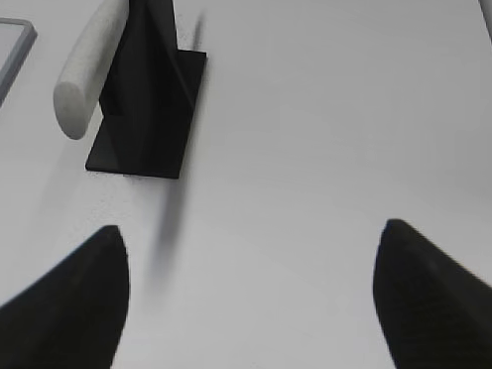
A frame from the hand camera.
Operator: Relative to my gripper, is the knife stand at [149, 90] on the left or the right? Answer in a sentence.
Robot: The lateral correction needed for the knife stand at [149, 90] is to the left.
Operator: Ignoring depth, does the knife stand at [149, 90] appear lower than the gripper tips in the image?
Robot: No.
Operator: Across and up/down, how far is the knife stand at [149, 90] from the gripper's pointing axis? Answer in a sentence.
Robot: The sideways and vertical offset from the gripper's axis to the knife stand at [149, 90] is 80mm to the left and 38mm down.
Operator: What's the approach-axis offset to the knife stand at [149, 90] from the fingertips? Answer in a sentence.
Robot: Along the gripper's pointing direction, the knife stand at [149, 90] lies ahead of the fingertips by 284mm.
